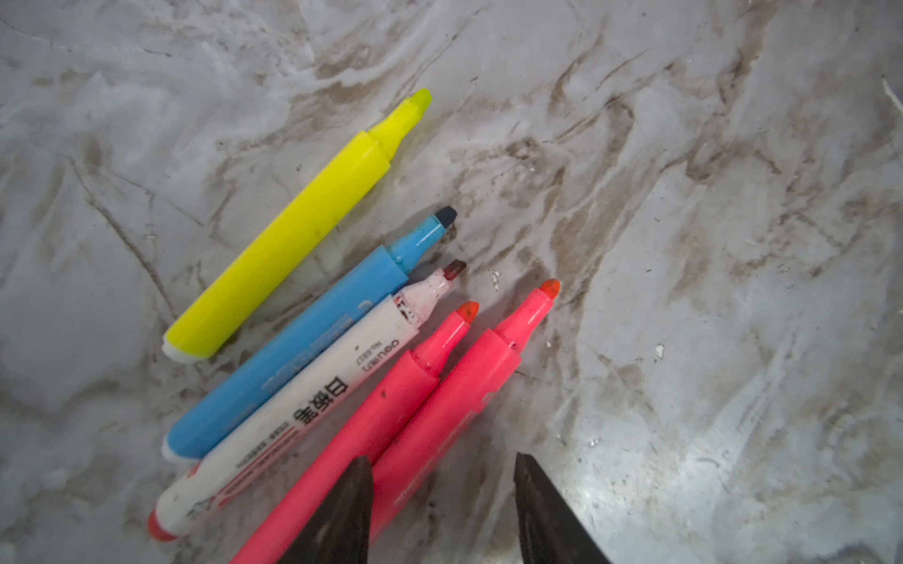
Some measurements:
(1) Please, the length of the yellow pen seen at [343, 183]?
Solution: 0.122 m
